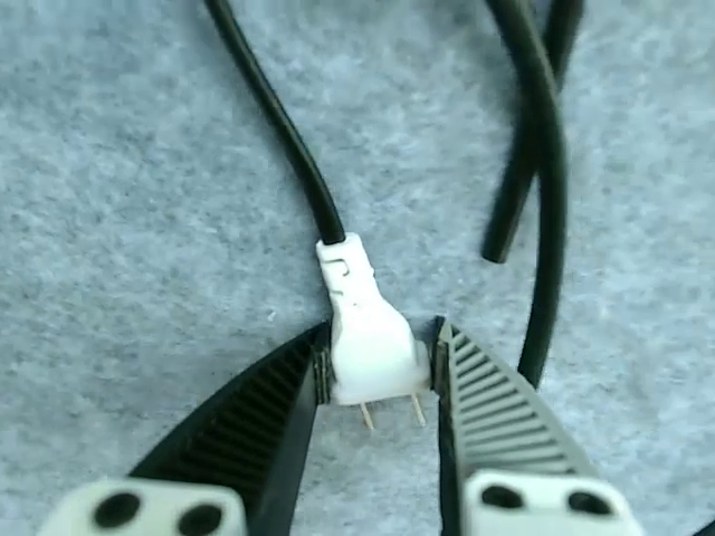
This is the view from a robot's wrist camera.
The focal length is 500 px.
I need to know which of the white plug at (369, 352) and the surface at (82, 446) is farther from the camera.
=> The surface at (82, 446), I'd say.
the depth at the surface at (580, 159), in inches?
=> Estimated at 3.8in.
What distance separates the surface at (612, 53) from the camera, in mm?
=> That's 84mm.
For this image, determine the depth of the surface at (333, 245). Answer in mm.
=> About 102mm.
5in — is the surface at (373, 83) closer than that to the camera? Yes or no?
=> Yes.
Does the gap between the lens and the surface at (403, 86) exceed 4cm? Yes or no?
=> Yes.
